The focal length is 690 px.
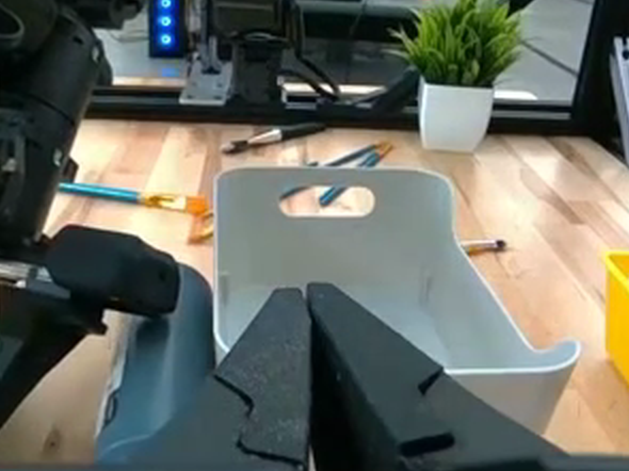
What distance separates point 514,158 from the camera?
2.261ft

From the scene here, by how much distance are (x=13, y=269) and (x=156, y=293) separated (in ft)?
0.19

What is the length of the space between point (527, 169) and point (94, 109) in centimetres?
44.3

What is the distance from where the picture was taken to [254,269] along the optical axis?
0.41m

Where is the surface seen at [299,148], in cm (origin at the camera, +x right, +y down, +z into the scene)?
(-1.6, -8.5, 67.1)

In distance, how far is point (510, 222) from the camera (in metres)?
0.56

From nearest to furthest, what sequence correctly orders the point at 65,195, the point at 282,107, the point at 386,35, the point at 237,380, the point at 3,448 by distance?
the point at 237,380
the point at 3,448
the point at 65,195
the point at 282,107
the point at 386,35

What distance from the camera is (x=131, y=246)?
0.27 m

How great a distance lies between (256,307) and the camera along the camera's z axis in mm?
414

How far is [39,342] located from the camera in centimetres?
26.5

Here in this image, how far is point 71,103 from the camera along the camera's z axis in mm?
284

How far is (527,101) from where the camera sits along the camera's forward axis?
2.555 ft

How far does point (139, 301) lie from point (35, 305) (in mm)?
41

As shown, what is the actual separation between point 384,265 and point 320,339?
13.56 inches

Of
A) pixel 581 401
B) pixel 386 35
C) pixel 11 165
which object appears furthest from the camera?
pixel 386 35

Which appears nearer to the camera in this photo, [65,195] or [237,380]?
[237,380]

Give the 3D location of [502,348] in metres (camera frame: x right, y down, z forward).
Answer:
(0.086, 0.052, 0.337)

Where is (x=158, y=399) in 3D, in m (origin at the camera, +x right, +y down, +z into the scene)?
(-0.060, 0.062, 0.261)

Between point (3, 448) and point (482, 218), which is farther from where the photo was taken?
point (482, 218)

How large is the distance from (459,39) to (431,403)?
2.038ft

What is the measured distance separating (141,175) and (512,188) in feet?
1.06

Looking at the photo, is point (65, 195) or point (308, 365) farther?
point (65, 195)

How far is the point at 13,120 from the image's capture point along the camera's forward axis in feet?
0.85
